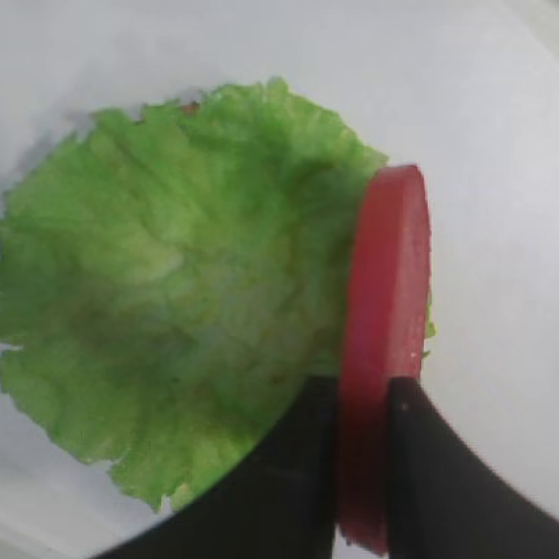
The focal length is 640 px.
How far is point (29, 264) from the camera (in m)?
0.17
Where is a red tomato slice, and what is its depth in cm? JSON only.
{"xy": [385, 315], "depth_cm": 10.6}
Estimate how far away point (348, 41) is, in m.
0.18
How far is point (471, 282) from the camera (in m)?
0.20
